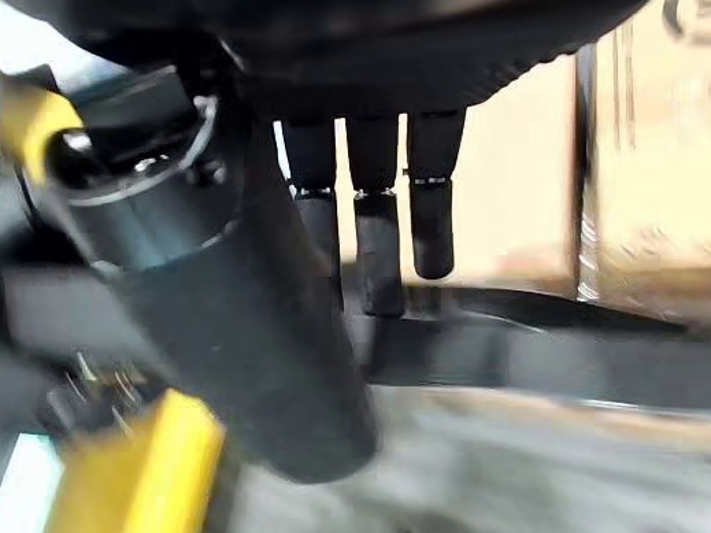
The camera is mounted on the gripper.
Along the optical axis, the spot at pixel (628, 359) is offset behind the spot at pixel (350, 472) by 2 in.
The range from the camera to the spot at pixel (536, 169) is 16 in.
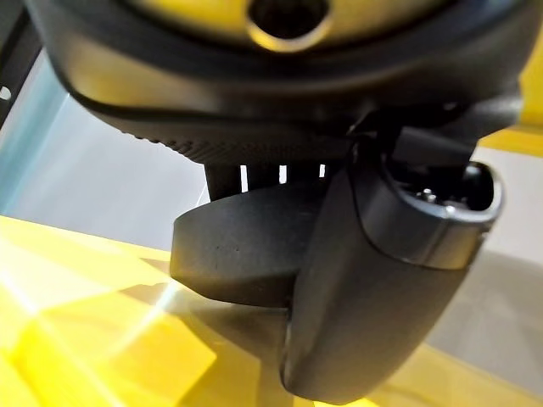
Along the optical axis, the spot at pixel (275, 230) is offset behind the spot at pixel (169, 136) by 1 in.
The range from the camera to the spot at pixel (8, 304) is 3 in.
